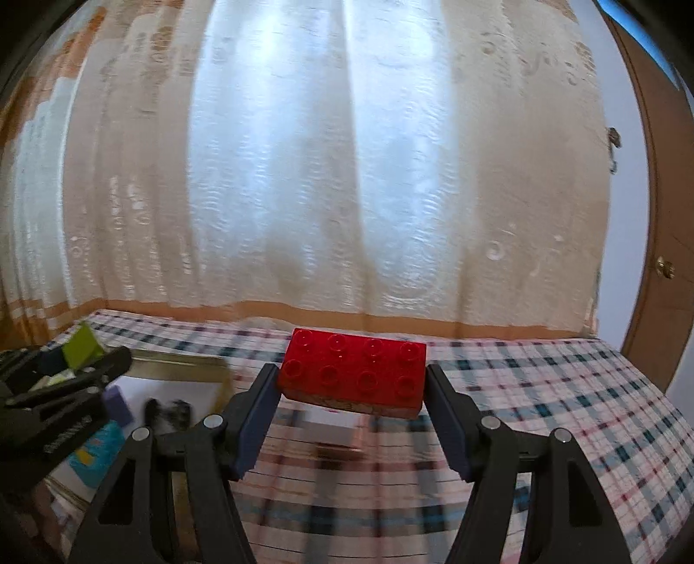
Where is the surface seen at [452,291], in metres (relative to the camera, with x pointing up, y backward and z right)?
(0.012, -0.387, 0.156)

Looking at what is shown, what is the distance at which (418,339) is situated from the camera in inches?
16.13

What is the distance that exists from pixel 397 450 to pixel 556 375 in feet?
0.934

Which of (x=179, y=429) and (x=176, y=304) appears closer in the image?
(x=179, y=429)

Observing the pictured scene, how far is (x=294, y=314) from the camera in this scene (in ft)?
1.404

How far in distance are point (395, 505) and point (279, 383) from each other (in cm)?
14.8

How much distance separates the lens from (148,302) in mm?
427

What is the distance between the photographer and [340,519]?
146 millimetres

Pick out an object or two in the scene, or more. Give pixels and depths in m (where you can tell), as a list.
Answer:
- red studded brick [354, 373]: 0.106 m
- checked tablecloth [564, 391]: 0.268 m
- tray [182, 360]: 0.247 m
- small white box [330, 427]: 0.191 m
- wooden door [659, 217]
- purple block [117, 401]

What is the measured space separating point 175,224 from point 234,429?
412mm

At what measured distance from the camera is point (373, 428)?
0.239m

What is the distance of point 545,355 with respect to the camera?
0.358 meters

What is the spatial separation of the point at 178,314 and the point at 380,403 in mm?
464

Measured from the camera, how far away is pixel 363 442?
222mm

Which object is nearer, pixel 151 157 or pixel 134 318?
pixel 151 157

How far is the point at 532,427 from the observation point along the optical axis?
219 millimetres

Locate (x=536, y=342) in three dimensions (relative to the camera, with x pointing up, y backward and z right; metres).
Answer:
(-0.078, -0.395, 0.338)

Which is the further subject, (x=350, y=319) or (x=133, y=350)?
(x=350, y=319)
